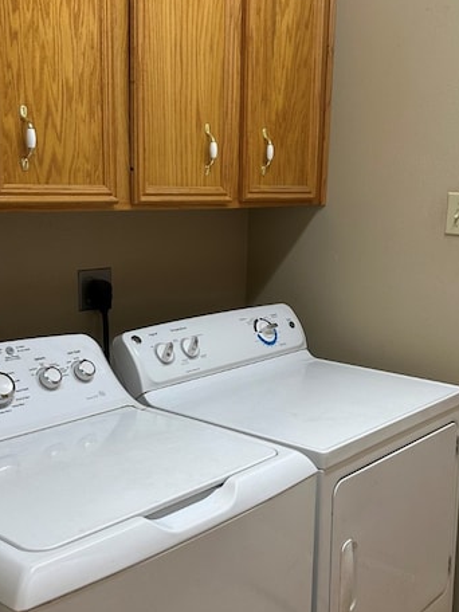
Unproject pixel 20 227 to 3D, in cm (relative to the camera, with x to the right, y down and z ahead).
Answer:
(-52, -19, 205)

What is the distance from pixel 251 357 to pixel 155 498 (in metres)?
0.93

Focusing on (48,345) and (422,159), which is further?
(422,159)

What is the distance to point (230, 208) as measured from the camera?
2.34 metres

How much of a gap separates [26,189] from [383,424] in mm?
907

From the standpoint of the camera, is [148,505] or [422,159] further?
[422,159]

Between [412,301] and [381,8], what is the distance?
820 mm

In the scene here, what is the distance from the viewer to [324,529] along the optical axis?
1.63m

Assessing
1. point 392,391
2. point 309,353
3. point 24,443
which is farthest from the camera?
point 309,353

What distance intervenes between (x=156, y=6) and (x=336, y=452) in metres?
1.05

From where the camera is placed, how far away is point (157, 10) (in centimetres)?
182

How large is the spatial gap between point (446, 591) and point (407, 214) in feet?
3.49

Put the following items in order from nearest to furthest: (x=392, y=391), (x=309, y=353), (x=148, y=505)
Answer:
(x=148, y=505), (x=392, y=391), (x=309, y=353)

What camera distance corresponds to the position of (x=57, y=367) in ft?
5.83

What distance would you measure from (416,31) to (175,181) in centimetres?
83

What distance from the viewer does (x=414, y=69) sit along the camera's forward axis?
7.28 feet

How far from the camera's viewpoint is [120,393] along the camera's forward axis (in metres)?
1.87

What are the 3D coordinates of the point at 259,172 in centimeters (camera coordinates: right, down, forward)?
(8, -36, 217)

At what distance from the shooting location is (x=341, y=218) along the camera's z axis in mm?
2426

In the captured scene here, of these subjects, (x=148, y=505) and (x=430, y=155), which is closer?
(x=148, y=505)

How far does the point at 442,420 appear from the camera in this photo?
202 centimetres

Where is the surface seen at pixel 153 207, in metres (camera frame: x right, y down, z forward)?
(-0.17, -0.23, 1.90)

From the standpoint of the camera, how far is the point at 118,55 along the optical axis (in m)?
1.76
